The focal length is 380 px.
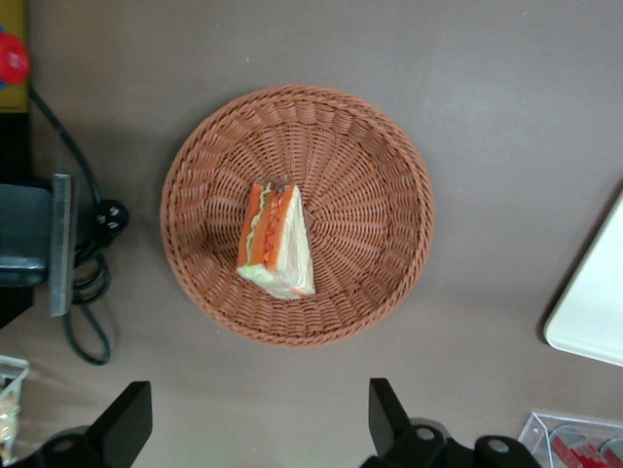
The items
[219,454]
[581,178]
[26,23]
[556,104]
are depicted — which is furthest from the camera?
[219,454]

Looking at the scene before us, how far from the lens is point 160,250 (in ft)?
1.496

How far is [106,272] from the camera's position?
454 millimetres

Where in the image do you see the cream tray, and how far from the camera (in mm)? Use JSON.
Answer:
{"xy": [596, 312], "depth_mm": 524}

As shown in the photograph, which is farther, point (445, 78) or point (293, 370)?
point (293, 370)

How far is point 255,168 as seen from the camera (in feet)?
1.376

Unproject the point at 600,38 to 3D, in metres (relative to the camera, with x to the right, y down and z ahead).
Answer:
(0.313, -0.219, 0.414)

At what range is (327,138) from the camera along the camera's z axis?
0.416 metres

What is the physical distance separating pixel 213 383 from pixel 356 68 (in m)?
0.444

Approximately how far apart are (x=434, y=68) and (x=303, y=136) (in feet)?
0.533

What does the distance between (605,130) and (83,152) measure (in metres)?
0.603

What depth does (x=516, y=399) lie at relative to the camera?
57.0 cm

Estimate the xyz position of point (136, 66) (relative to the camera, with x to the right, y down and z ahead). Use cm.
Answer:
(-18.5, -17.9, 39.1)

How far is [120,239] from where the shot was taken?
448 mm

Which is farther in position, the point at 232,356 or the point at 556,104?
the point at 232,356

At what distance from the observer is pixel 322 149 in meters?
0.416

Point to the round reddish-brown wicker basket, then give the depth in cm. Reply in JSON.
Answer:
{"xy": [380, 146], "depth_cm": 40.1}

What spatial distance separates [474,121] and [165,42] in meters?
0.347

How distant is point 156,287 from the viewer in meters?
0.471

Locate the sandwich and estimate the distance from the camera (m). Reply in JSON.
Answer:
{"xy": [274, 242], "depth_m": 0.348}
